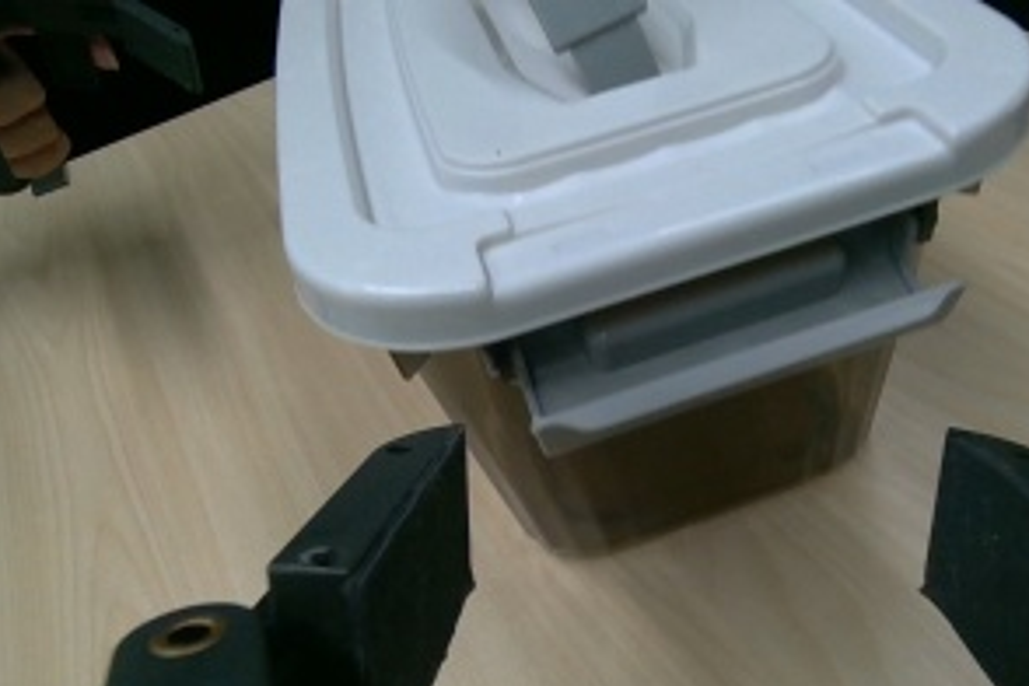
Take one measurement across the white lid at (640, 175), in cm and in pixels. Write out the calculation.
Real span: about 15.2 cm
Edges: (281, 175), (981, 175)
Span in pixels = 981 - 281 = 700 px
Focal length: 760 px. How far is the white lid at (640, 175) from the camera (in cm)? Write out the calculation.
Depth = focal length * real span / span in pixels = 760 * 15.2 / 700 = 16.5 cm
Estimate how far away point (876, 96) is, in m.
0.160
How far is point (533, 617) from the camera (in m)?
0.241
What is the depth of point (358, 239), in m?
0.151
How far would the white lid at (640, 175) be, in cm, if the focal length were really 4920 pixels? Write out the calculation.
Depth = focal length * real span / span in pixels = 4920 * 15.2 / 700 = 106.8 cm
